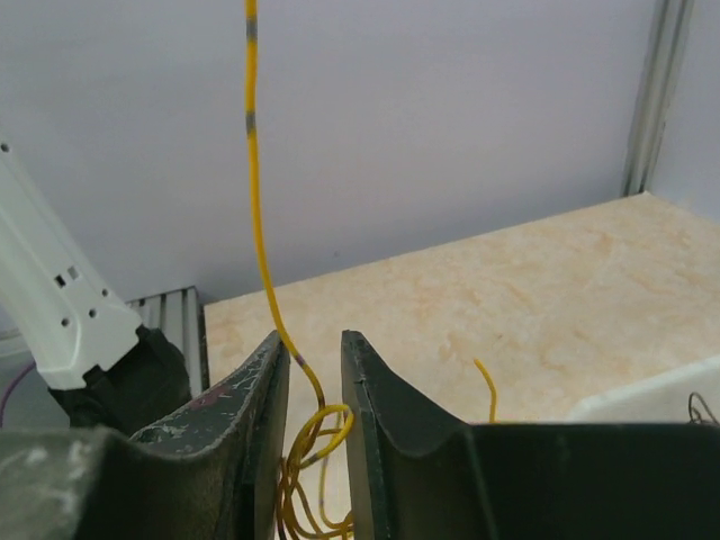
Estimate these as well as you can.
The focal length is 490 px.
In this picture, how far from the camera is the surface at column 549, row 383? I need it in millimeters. 481
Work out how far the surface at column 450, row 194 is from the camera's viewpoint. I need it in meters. 0.741
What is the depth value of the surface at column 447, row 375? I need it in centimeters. 50.0
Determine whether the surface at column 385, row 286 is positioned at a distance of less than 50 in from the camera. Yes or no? yes
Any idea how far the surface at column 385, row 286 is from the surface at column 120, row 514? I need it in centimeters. 61.1
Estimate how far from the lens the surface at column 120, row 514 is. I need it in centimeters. 3.7
